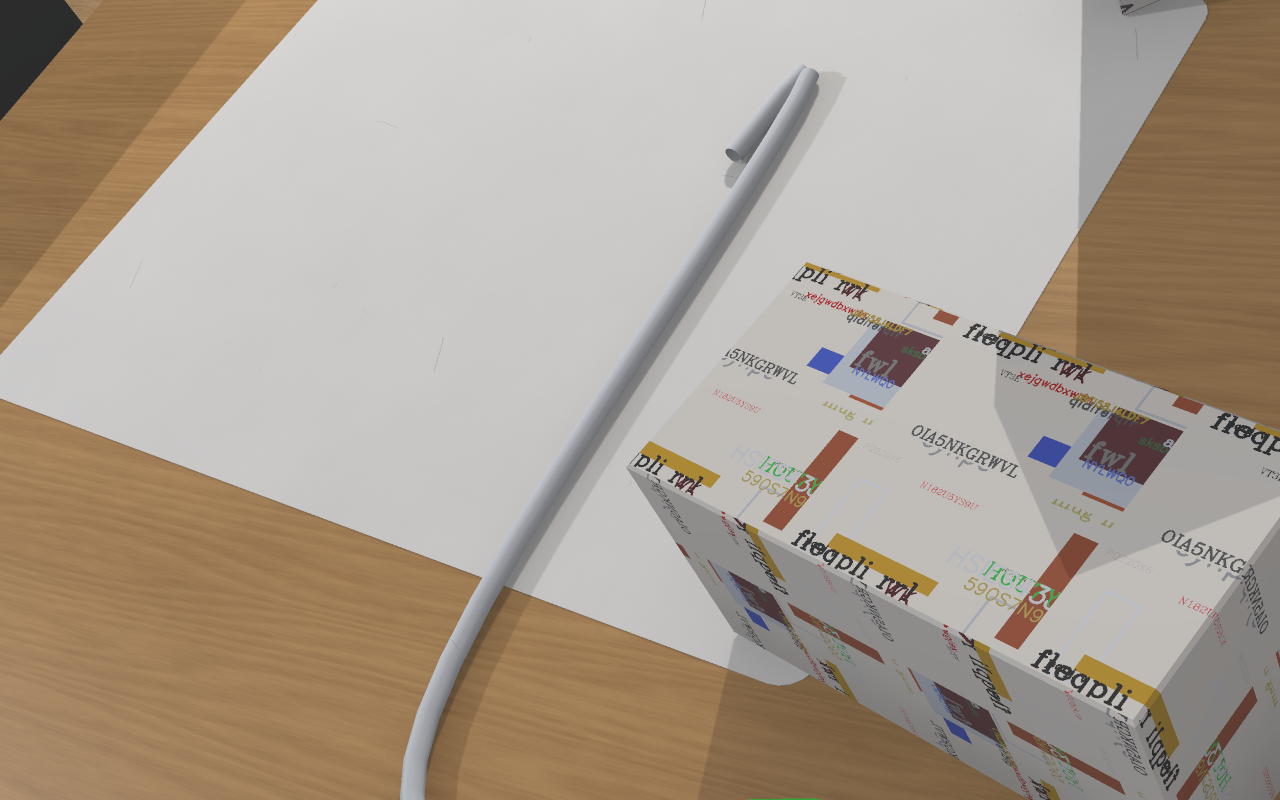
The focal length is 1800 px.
| point <279, 257> z-depth | 627 mm |
| point <1074, 648> depth estimate | 321 mm |
| nearest pick (point <749, 616>, point <132, 671>) | point <749, 616> |
